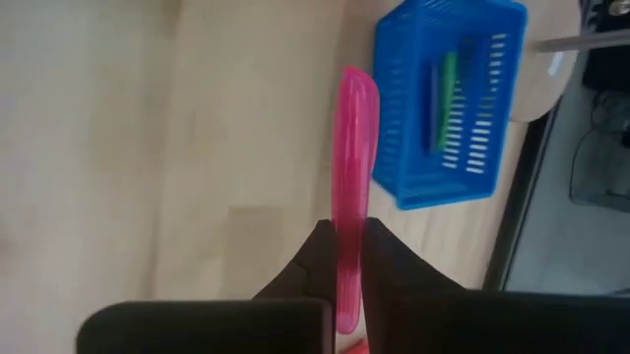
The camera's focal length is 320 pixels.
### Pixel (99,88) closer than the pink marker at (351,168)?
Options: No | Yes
No

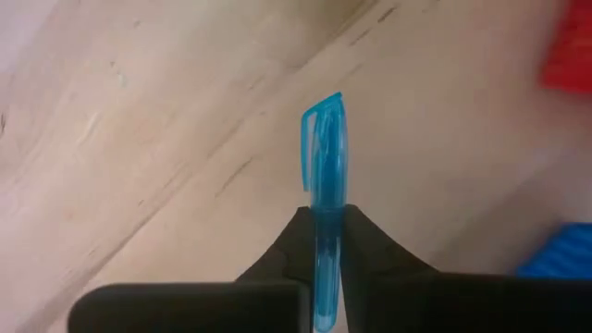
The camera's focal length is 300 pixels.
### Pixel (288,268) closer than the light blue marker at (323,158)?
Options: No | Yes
Yes

